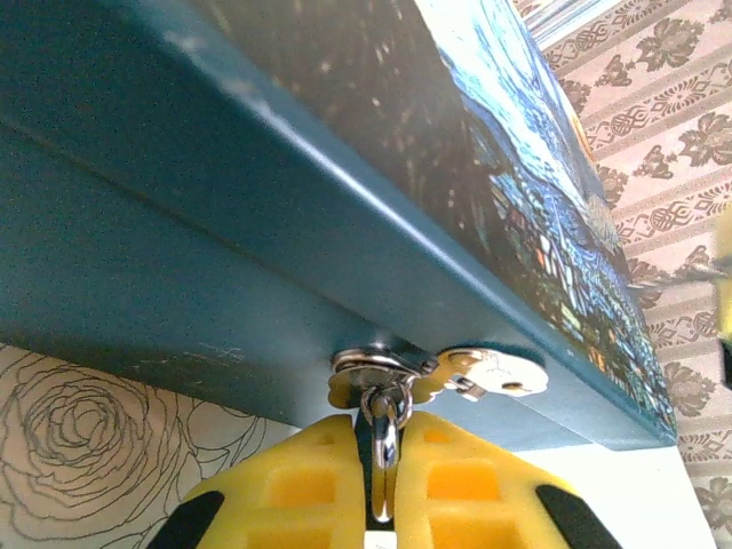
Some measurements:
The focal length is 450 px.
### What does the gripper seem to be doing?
It seems to be handling the metal clasp on the side of a dark teal box.

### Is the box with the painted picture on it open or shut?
The box is shut.

### Can you see whether the clasp seen at <366, 365> or pixel <676, 170> is farther from the camera?
Pixel <676, 170> is the farther one.

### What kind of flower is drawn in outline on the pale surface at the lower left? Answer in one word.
Rose

